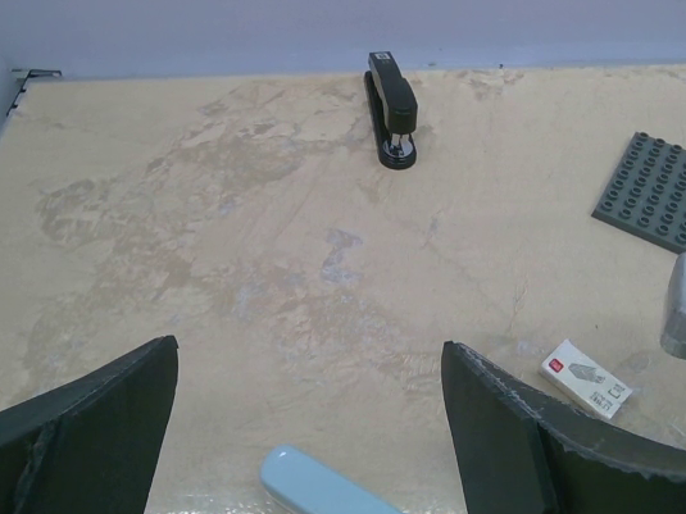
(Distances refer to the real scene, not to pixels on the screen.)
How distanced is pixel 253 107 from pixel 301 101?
5.3 cm

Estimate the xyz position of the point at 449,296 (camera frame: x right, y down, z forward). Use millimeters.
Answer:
(84, 32, 399)

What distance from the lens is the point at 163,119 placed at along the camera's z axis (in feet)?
1.747

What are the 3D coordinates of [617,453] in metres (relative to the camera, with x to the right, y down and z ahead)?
(0.039, 0.028, 0.070)

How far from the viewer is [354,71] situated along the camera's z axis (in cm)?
58.4

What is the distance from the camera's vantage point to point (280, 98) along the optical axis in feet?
1.815

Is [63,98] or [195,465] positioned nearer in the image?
[195,465]

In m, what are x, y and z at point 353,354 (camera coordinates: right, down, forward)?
(0.007, 0.072, 0.369)

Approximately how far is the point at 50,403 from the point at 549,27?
64.8 cm

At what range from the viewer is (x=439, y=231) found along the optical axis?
1.442 feet

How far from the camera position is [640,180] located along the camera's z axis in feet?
1.520

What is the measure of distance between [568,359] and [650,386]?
0.065 metres

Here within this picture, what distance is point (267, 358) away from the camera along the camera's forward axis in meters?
0.367

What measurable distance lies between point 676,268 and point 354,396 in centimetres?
21.8

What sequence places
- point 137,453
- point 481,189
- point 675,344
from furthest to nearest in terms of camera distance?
1. point 481,189
2. point 675,344
3. point 137,453

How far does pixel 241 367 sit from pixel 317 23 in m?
0.409

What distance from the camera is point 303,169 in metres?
0.485

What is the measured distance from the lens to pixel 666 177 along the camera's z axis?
1.524 ft

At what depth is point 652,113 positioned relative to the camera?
0.536 meters

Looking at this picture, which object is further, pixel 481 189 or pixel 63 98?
pixel 63 98

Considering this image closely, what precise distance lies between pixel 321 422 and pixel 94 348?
182mm

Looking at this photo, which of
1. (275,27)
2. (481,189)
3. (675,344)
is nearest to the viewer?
(675,344)

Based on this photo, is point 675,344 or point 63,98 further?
point 63,98
